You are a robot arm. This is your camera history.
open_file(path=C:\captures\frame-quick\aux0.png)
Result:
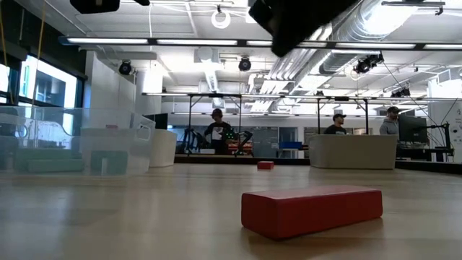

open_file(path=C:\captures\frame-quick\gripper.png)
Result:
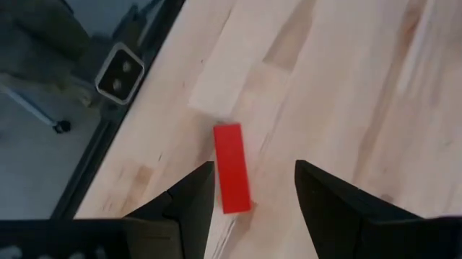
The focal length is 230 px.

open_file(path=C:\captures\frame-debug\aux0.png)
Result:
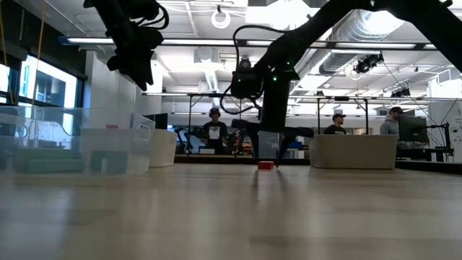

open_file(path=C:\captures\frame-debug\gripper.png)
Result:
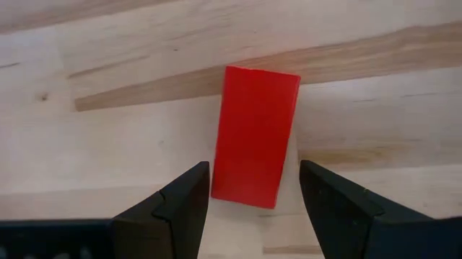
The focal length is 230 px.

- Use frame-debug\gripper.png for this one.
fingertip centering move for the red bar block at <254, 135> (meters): left: 0.002; up: 0.018
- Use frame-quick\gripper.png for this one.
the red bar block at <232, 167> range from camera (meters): 0.205
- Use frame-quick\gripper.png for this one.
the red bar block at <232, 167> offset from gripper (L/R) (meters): left: 0.013
